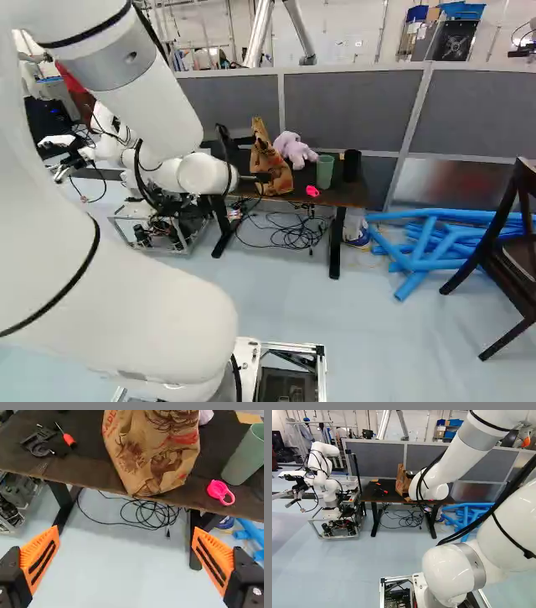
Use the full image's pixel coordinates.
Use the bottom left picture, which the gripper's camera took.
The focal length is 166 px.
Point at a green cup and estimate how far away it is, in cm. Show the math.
Location: (256, 454)
Edge pixels: (240, 442), (262, 465)
Size in the image = sqrt((262 - 240)**2 + (465 - 442)**2) = 32 px
True size ~ 8.4 cm
Depth = focal length * true size / size in the image = 166 * 8.4 / 32 = 43.6 cm
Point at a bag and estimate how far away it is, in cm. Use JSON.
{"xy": [154, 452], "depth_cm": 40.4}
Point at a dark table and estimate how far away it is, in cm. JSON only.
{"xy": [74, 468], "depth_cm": 53.5}
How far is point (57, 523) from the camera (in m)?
1.06
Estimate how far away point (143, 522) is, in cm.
116.2
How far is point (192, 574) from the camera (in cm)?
98.4
